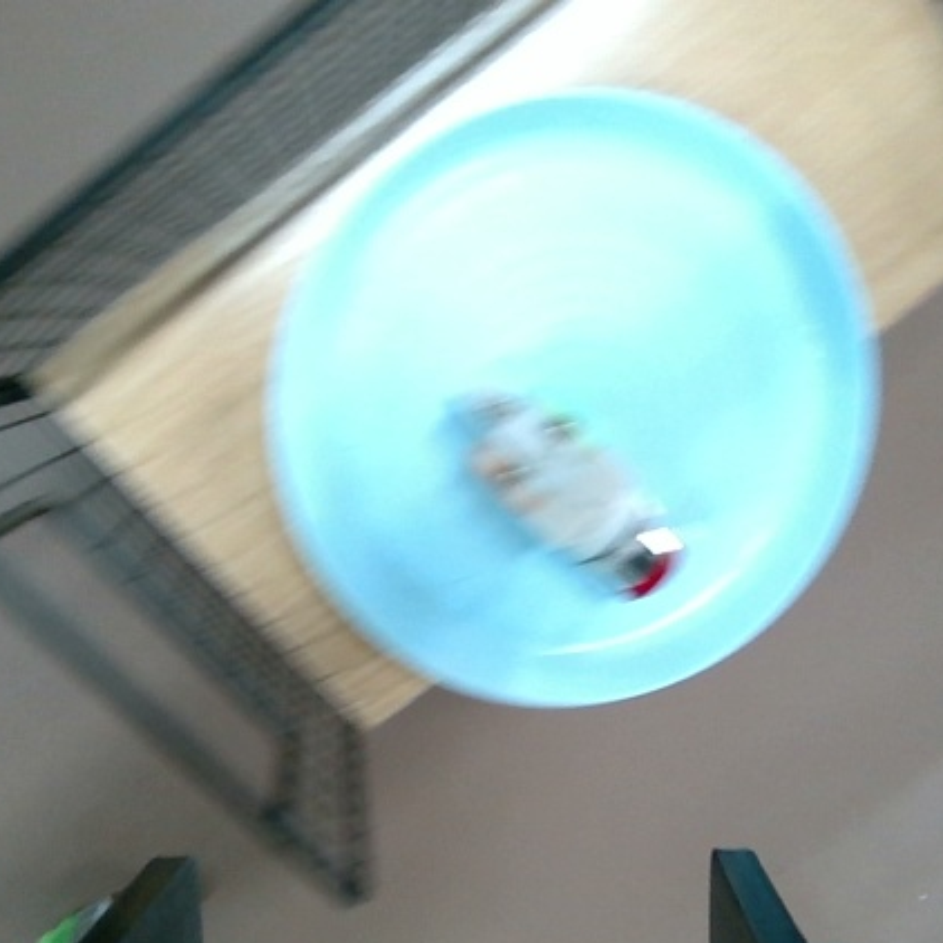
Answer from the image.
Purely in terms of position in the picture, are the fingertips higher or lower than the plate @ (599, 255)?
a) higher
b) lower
b)
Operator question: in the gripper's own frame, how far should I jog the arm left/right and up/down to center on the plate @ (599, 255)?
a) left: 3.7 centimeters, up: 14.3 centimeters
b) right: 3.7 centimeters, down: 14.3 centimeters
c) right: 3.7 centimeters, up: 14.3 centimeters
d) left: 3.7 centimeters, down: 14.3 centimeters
c)
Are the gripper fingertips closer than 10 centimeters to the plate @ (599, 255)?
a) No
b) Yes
a)
